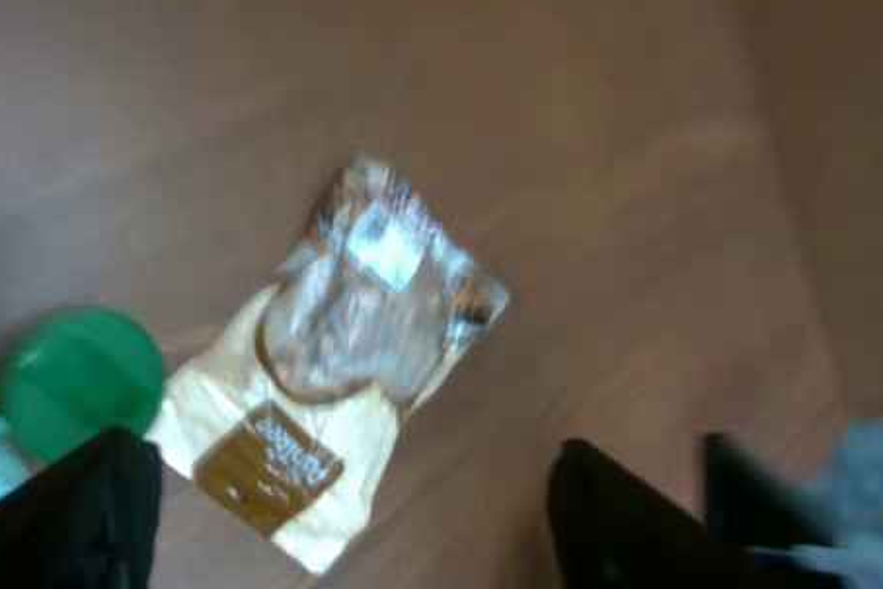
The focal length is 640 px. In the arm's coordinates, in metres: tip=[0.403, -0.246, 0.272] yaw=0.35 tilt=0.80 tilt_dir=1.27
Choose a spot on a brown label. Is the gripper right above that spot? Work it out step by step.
Brown label: pixel (268, 471)
Where the gripper would land: (95, 380)
Error right in the picture ≈ 0.109 m
Error up in the picture ≈ -0.058 m
Picture right, in the arm's axes = (cos(yaw), sin(yaw)) = (cos(0.35), sin(0.35)) = (0.939, 0.343)
Picture up, in the arm's axes = (-sin(yaw), cos(yaw)) = (-0.343, 0.939)
Move = error right × picture right + error up × picture up = 0.109 × (0.939, 0.343) + (-0.058) × (-0.343, 0.939) = (0.122, -0.017) m
New position = tip + move = (0.403, -0.246) + (0.122, -0.017) = (0.525, -0.263) m
Length of the move = √(0.122² + (-0.017)²) = 0.123 m
Lined up (within 0.02 m)? 0.123 ≥ 0.02, so no
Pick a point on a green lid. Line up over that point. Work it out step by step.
Green lid: pixel (82, 375)
Where the gripper would land: (95, 380)
Error right in the picture ≈ -0.006 m
Error up in the picture ≈ 0.002 m
Picture right, in the arm's axes = (cos(yaw), sin(yaw)) = (cos(0.35), sin(0.35)) = (0.939, 0.343)
Picture up, in the arm's axes = (-sin(yaw), cos(yaw)) = (-0.343, 0.939)
Move = error right × picture right + error up × picture up = -0.006 × (0.939, 0.343) + 0.002 × (-0.343, 0.939) = (-0.006, 0.000) m
New position = tip + move = (0.403, -0.246) + (-0.006, 0.000) = (0.397, -0.246) m
Length of the move = √((-0.006)² + 0.000²) = 0.006 m
Already lined up (within 0.02 m)? 0.006 < 0.02, so yes
